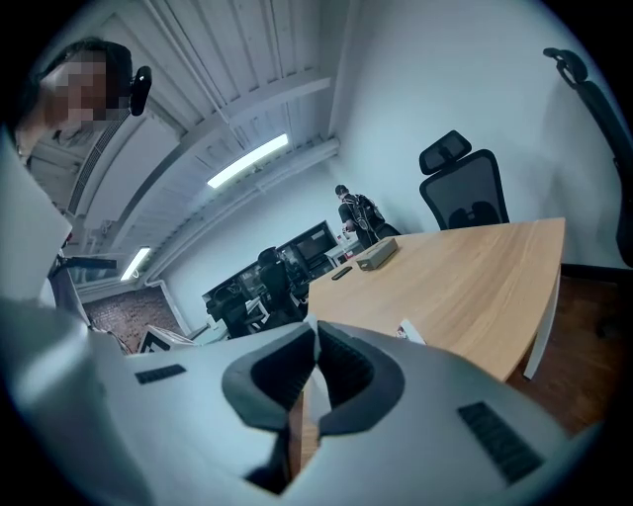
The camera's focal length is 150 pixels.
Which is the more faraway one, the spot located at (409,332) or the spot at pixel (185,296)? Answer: the spot at pixel (185,296)
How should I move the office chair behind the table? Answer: Hold its backrest and move it gently
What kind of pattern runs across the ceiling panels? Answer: Long parallel ridges
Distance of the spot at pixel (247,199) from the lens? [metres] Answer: 2.53 m
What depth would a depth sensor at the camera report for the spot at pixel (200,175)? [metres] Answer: 1.93 m
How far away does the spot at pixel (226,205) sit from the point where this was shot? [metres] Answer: 2.45 m
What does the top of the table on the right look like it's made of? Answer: Wood or wood-effect board
